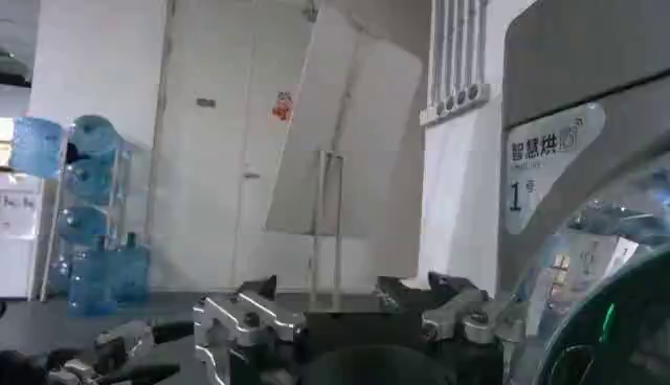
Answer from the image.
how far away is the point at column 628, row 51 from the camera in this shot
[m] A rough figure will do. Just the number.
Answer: 0.31
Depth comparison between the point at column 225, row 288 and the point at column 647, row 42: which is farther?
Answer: point at column 225, row 288
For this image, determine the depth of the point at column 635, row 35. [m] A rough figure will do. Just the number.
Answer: 0.31
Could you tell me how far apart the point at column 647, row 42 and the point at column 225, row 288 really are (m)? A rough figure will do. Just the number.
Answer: 2.40
